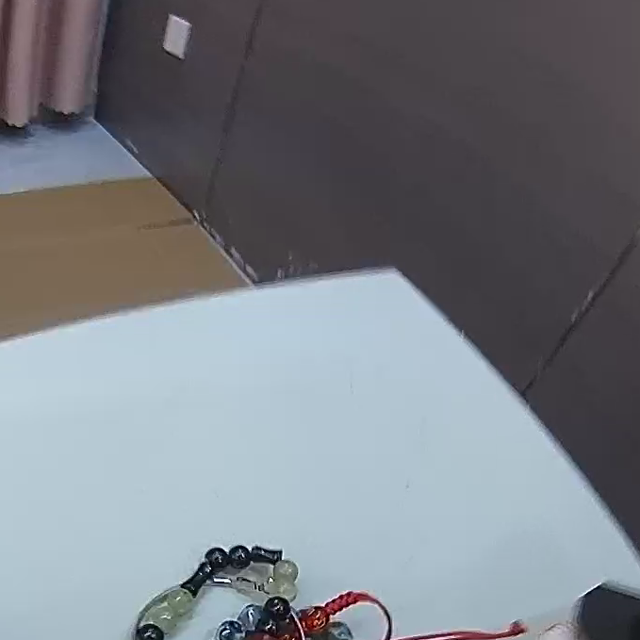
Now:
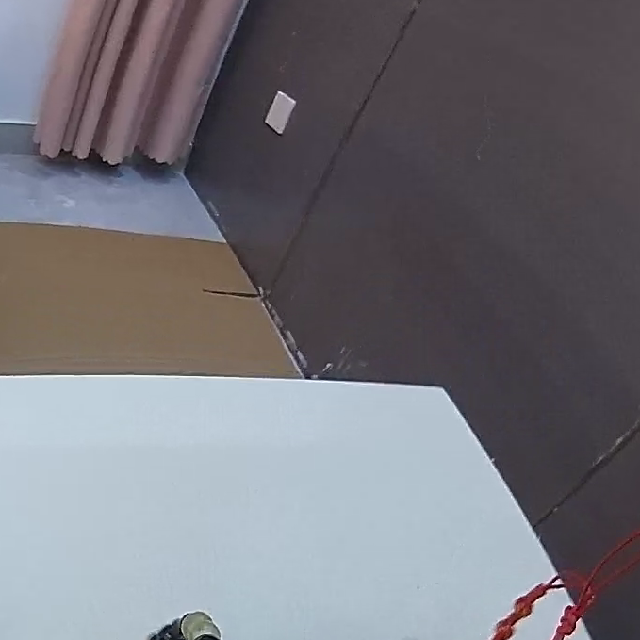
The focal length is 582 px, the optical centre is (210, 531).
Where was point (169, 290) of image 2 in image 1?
[102, 236]
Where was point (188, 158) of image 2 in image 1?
[96, 103]
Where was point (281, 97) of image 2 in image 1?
[174, 21]
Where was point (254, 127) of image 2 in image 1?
[153, 58]
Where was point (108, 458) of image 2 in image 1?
[47, 421]
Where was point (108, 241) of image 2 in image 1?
[32, 202]
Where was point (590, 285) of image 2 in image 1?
[529, 145]
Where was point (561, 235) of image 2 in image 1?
[488, 100]
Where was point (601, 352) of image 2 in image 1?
[554, 210]
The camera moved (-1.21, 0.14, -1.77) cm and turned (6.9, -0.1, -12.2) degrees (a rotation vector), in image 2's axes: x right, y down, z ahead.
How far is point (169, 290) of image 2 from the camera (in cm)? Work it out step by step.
Match in image 1: (102, 236)
Lens distortion: too large to triangulate
Estimated depth ≈ 111.6 cm
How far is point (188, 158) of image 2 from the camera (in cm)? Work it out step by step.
Match in image 1: (96, 103)
Lens distortion: too large to triangulate
Estimated depth ≈ 146.9 cm
